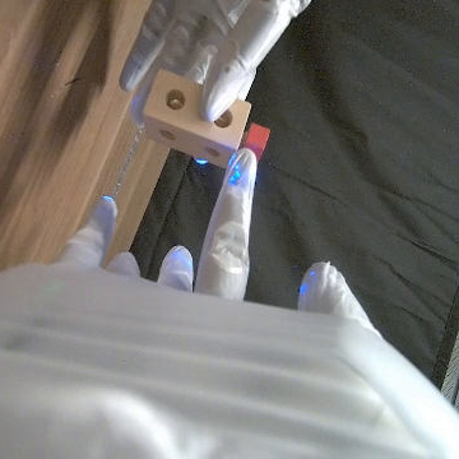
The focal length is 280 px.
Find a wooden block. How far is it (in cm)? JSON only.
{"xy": [205, 139], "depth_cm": 17.1}
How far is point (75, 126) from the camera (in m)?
0.251
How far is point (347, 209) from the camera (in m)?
0.713
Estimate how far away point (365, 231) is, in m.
0.712
